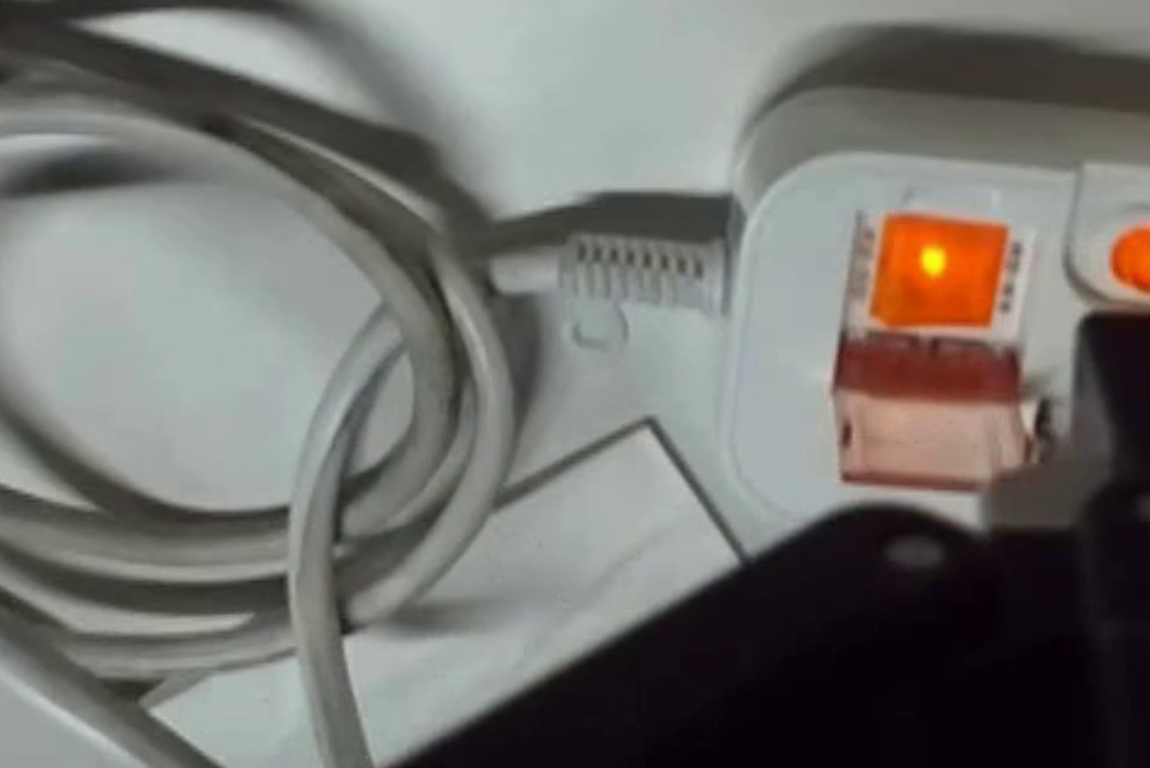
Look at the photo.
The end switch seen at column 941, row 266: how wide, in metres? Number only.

0.023

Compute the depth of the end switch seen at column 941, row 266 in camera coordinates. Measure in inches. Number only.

12.1

